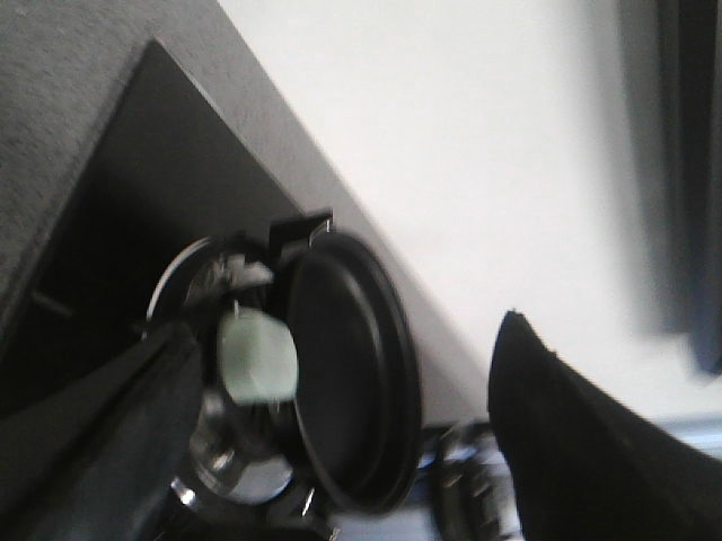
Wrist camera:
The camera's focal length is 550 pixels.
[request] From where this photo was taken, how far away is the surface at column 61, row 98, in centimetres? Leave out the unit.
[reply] 28.6
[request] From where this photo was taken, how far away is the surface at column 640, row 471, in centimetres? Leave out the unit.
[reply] 7.0
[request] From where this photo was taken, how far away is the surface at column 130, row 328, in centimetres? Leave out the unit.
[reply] 28.4
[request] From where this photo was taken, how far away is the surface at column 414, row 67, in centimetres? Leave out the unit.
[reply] 47.7
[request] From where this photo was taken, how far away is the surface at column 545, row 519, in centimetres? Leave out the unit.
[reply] 8.8
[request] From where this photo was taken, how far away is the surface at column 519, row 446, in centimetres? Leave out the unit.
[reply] 9.7
